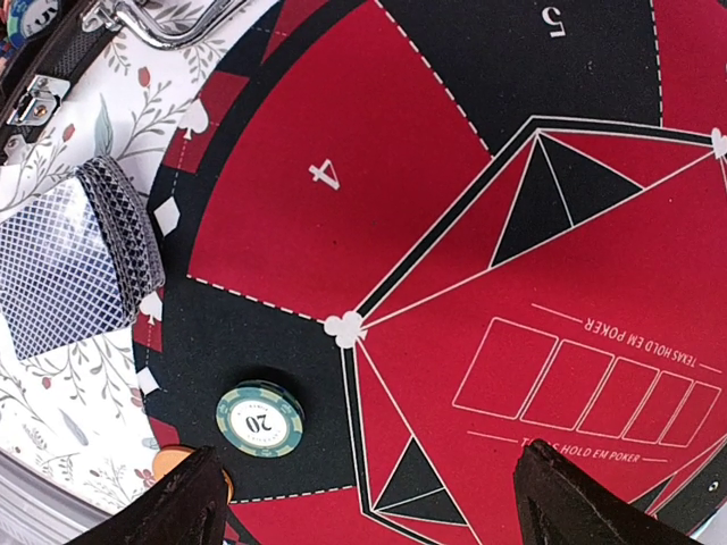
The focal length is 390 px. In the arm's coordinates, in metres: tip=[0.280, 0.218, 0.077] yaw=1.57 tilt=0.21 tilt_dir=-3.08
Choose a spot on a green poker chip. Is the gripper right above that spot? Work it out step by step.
Green poker chip: pixel (258, 413)
Spot straight below the gripper: (370, 358)
Offset right in the image ≈ -0.049 m
Offset up in the image ≈ -0.023 m
Image right, in the arm's axes = (cos(yaw), sin(yaw)) = (cos(1.57), sin(1.57)) = (0.001, 1.000)
Image up, in the arm's axes = (-sin(yaw), cos(yaw)) = (-1.000, 0.001)
Move = offset right × image right + offset up × image up = -0.049 × (0.001, 1.000) + (-0.023) × (-1.000, 0.001) = (0.023, -0.049) m
Goal = tip + move = (0.280, 0.218) + (0.023, -0.049) = (0.303, 0.169) m
Length of the move = √(0.023² + (-0.049)²) = 0.054 m
Lined up (within 0.02 m)? 0.054 ≥ 0.02, so no
